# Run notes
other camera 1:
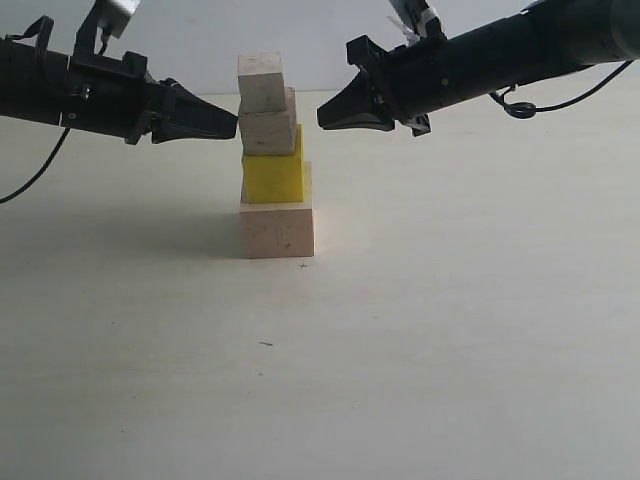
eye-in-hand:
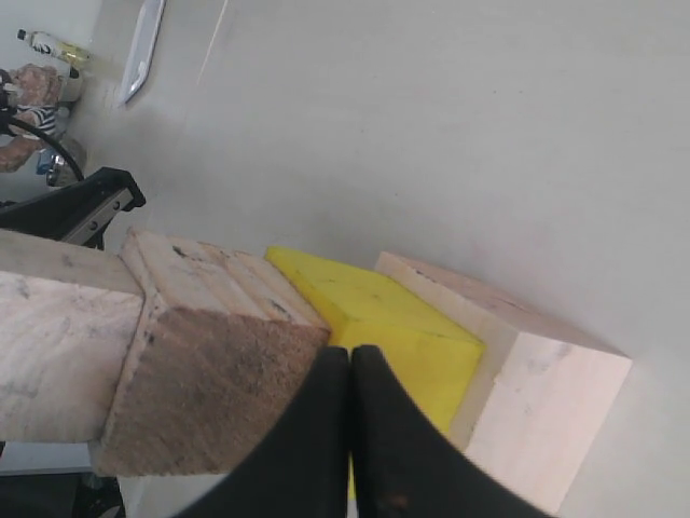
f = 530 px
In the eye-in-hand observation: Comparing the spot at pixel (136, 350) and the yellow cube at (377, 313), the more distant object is the yellow cube at (377, 313).
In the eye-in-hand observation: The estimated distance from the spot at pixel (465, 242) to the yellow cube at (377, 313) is 15 centimeters.
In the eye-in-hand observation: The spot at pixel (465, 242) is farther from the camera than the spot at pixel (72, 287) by 18 centimeters.
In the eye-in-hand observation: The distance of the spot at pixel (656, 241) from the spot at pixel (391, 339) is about 14 centimeters.
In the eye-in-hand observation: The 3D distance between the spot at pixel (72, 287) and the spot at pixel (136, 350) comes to 2 centimeters.
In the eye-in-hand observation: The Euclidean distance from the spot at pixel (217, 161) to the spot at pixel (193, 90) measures 19 centimeters.
